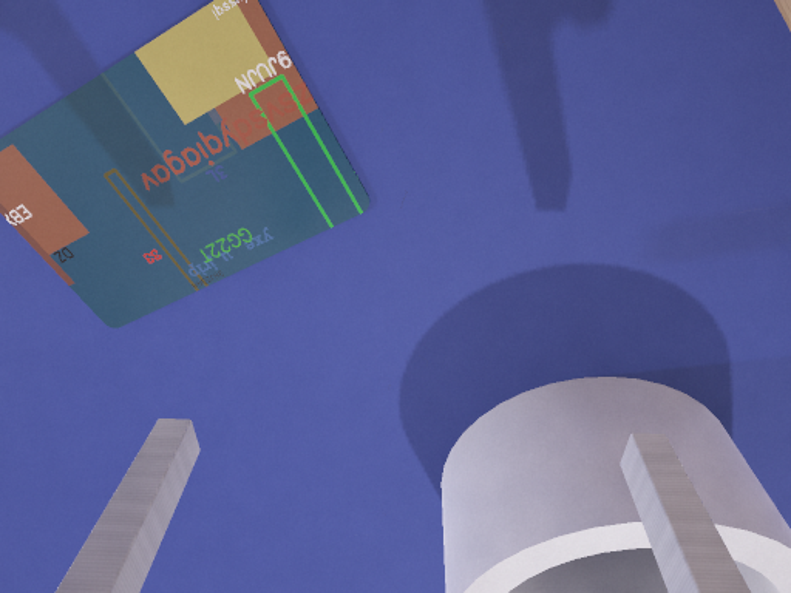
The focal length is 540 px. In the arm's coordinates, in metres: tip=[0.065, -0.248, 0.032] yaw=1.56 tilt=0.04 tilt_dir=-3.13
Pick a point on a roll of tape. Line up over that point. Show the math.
Roll of tape: at (578, 499)
Spot straight below the gripper: (411, 315)
Error right in the picture ≈ 0.040 m
Error up in the picture ≈ -0.024 m
Picture right, in the arm's axes = (cos(yaw), sin(yaw)) = (cos(1.56), sin(1.56)) = (0.011, 1.000)
Picture up, in the arm's axes = (-sin(yaw), cos(yaw)) = (-1.000, 0.011)
Move = error right × picture right + error up × picture up = 0.040 × (0.011, 1.000) + (-0.024) × (-1.000, 0.011) = (0.024, 0.040) m
New position = tip + move = (0.065, -0.248) + (0.024, 0.040) = (0.089, -0.208) m
Length of the move = √(0.024² + 0.040²) = 0.047 m
Lined up already (within 0.02 m)? 0.047 ≥ 0.02, so no
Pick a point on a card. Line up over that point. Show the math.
Card: at (178, 166)
Spot straight below the gripper: (411, 315)
Error right in the picture ≈ -0.056 m
Error up in the picture ≈ 0.041 m
Picture right, in the arm's axes = (cos(yaw), sin(yaw)) = (cos(1.56), sin(1.56)) = (0.011, 1.000)
Picture up, in the arm's axes = (-sin(yaw), cos(yaw)) = (-1.000, 0.011)
Move = error right × picture right + error up × picture up = -0.056 × (0.011, 1.000) + 0.041 × (-1.000, 0.011) = (-0.042, -0.056) m
New position = tip + move = (0.065, -0.248) + (-0.042, -0.056) = (0.023, -0.304) m
Length of the move = √((-0.042)² + (-0.056)²) = 0.070 m
Lined up already (within 0.02 m)? 0.070 ≥ 0.02, so no
